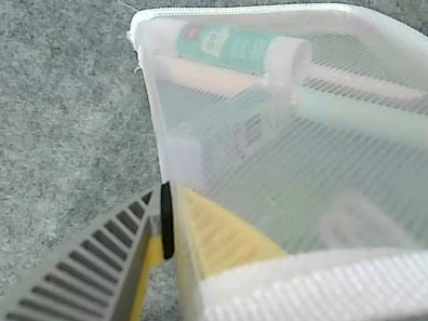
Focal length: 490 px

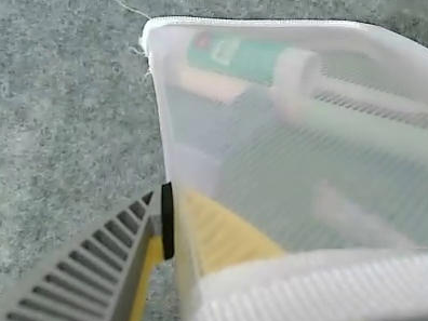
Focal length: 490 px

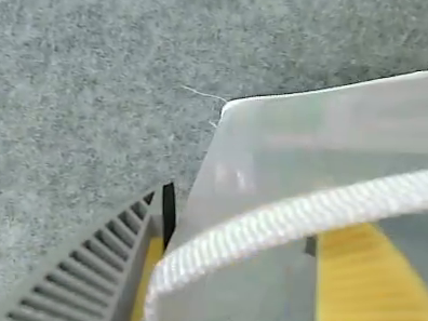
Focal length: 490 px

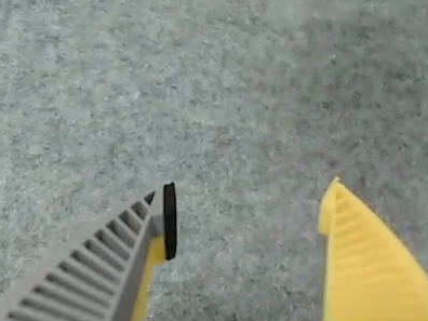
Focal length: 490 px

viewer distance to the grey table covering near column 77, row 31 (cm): 26
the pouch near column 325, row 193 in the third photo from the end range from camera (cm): 19
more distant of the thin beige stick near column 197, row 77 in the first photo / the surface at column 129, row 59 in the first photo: surface at column 129, row 59 in the first photo
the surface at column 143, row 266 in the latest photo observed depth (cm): 11
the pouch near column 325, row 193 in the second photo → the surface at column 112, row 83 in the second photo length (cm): 13
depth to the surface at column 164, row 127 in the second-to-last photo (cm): 28
